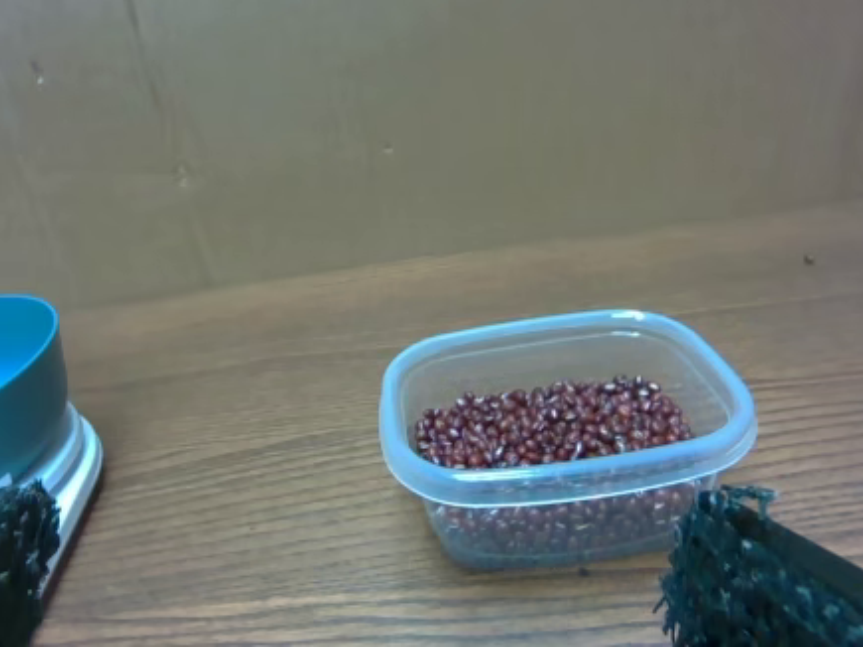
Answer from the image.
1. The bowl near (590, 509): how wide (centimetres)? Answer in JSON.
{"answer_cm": 15.1}
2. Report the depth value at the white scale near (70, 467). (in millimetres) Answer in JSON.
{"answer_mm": 370}
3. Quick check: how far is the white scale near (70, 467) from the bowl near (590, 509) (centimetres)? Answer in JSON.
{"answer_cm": 28.4}
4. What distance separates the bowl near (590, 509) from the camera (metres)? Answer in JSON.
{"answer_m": 0.263}
